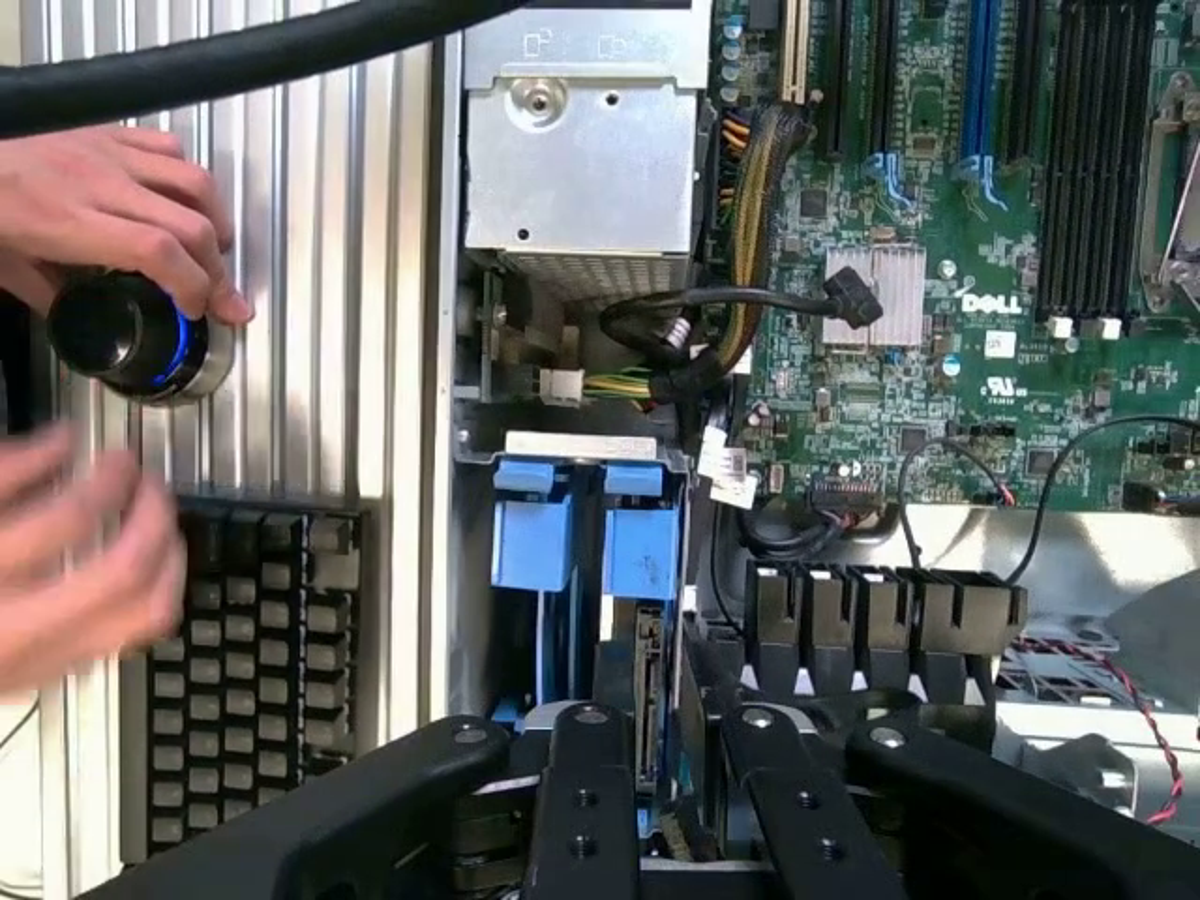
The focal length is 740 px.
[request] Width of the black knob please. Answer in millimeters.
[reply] 54 mm
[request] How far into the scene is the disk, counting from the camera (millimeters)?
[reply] 224 mm
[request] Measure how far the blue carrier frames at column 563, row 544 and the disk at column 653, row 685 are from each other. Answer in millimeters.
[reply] 51 mm
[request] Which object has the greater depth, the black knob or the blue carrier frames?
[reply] the black knob
